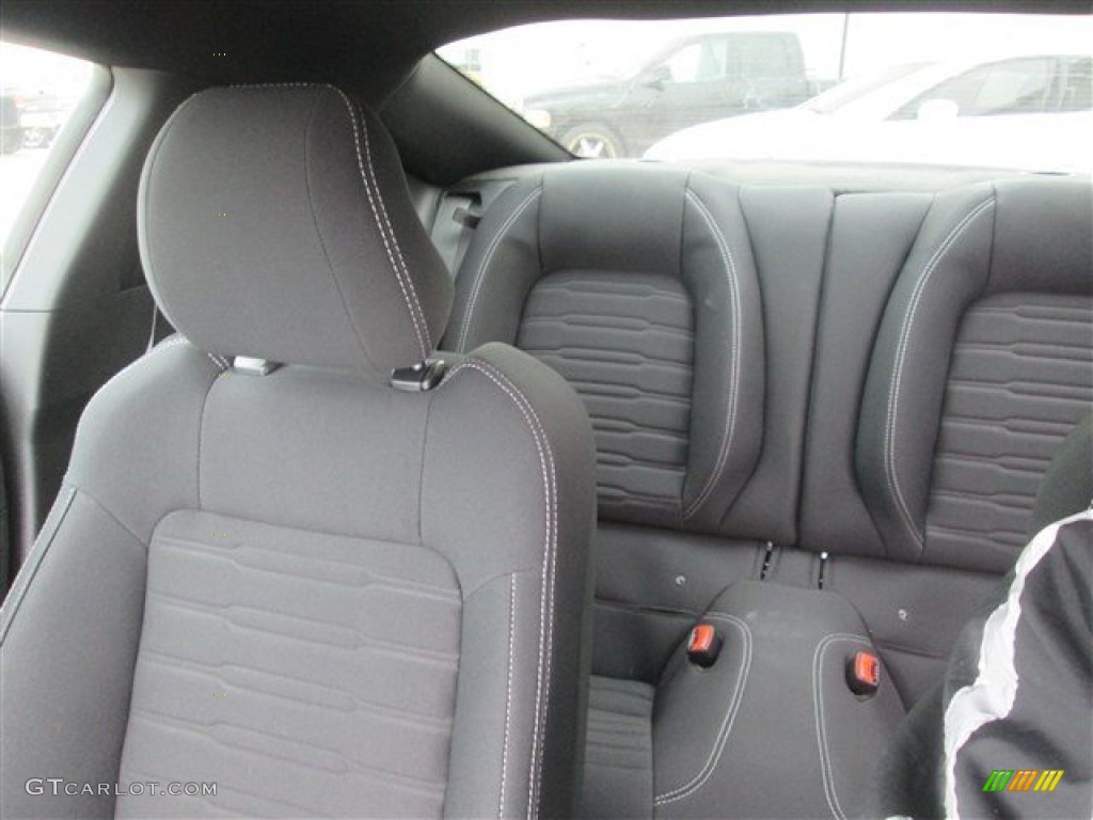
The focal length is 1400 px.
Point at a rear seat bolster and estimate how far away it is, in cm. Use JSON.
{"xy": [927, 355], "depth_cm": 173.0}
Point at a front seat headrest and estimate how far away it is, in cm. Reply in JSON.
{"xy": [288, 233], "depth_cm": 128.7}
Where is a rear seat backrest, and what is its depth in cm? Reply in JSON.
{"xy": [664, 329], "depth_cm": 186.9}
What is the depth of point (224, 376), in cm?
141.1
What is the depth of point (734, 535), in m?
1.899
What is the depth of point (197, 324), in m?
1.347
